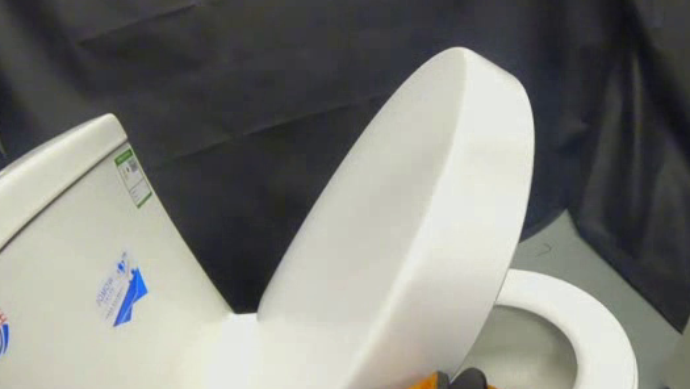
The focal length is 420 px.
Input: What distance separates pixel (556, 126) from the camera?
A. 58 centimetres
B. 29 centimetres
C. 115 centimetres
Output: C.
Input: What is the depth value of pixel (659, 221)?
A. 93 centimetres
B. 153 centimetres
Output: A.
Input: Range to pixel (544, 162)?
A. 564 centimetres
B. 122 centimetres
C. 203 centimetres
D. 338 centimetres
Output: B.
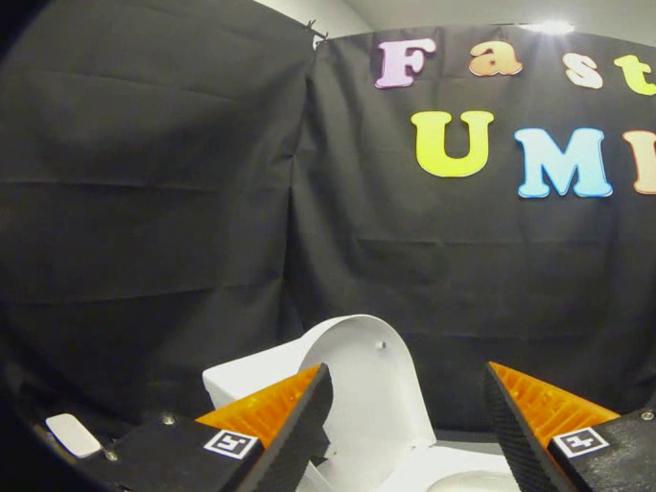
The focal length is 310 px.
Input: What distance separates pixel (418, 11) from the camera?
A. 187 centimetres
B. 128 centimetres
Output: A.
Input: What is the depth value of pixel (568, 299)?
A. 53 centimetres
B. 34 centimetres
C. 82 centimetres
D. 126 centimetres
Output: C.
Input: Range to pixel (311, 306)?
A. 48 centimetres
B. 30 centimetres
C. 77 centimetres
D. 125 centimetres
Output: D.
